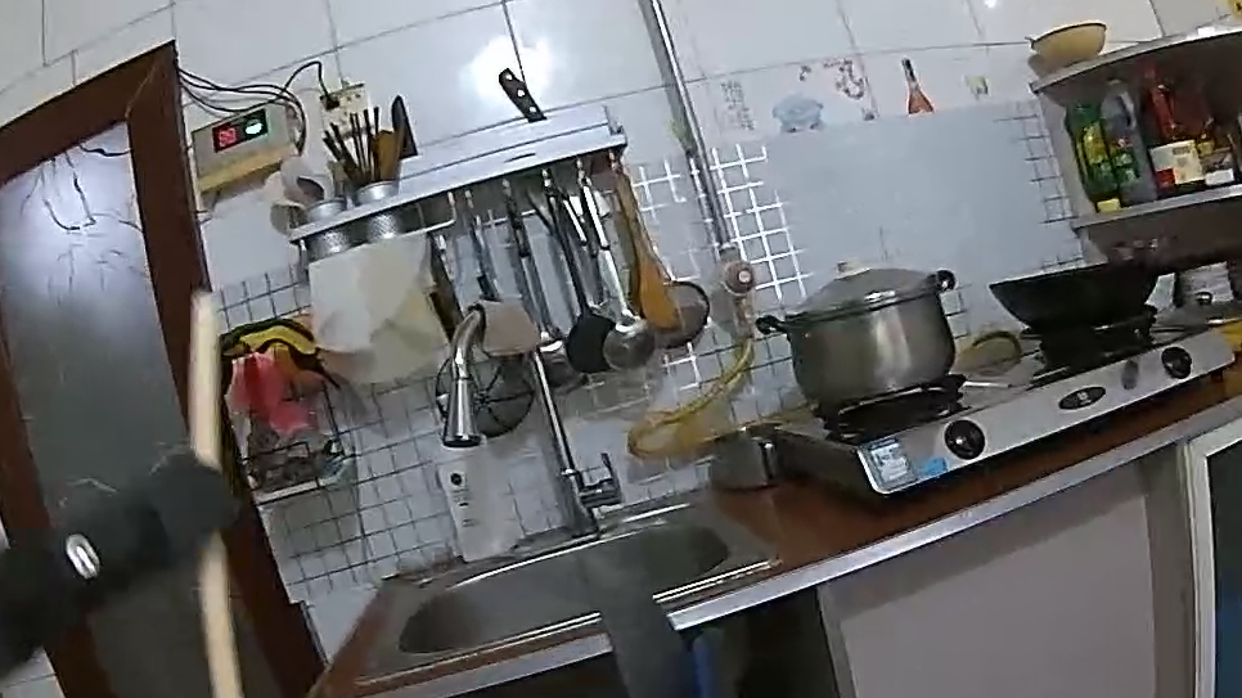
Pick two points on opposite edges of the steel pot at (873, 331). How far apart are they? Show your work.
Real span: about 18.1 cm
Edges: (849, 271), (877, 396)
Span in pixels = sqrt((877 - 849)^2 + (396 - 271)^2) = 128 px
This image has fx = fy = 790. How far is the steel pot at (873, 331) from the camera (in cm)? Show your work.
Distance from the camera = focal length * real span / span in pixels = 790 * 18.1 / 128 = 111.7 cm
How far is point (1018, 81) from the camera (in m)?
1.484
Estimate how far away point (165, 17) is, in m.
1.170
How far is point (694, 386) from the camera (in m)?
1.390
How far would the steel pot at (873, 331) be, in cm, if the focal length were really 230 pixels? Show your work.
Distance from the camera = focal length * real span / span in pixels = 230 * 18.1 / 128 = 32.5 cm
